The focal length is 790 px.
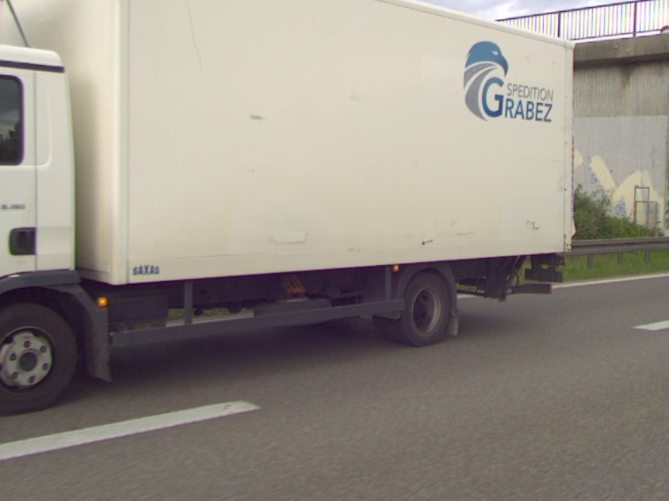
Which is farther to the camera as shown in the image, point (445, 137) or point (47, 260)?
point (445, 137)

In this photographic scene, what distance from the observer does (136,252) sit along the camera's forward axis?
21.0 feet

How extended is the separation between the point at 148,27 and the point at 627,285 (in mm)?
10717

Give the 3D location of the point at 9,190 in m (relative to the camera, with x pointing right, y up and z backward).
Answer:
(-2.21, 0.39, -5.30)

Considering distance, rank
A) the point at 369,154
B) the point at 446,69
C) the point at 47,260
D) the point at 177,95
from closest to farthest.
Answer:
1. the point at 47,260
2. the point at 177,95
3. the point at 369,154
4. the point at 446,69

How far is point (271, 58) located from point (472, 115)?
106 inches

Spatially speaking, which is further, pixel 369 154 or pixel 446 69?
pixel 446 69

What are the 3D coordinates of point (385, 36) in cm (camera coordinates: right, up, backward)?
(48, 197, -740)

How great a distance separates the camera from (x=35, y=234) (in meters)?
5.47

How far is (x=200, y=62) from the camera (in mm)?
6110

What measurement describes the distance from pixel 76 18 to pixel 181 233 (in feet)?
5.84

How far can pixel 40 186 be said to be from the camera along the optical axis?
546 cm

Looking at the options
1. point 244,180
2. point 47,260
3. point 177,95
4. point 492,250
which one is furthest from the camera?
point 492,250

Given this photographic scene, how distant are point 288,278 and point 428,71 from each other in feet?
8.01

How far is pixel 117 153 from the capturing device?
583 centimetres

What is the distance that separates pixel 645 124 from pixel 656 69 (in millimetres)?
1671

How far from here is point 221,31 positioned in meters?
6.19

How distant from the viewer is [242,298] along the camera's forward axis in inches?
299

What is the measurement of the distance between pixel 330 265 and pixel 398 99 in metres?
1.75

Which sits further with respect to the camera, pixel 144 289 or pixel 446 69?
pixel 446 69

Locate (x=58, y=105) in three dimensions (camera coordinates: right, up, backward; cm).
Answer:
(-196, 99, -551)

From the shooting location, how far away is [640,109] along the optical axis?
2488cm

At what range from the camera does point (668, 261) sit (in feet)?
61.3
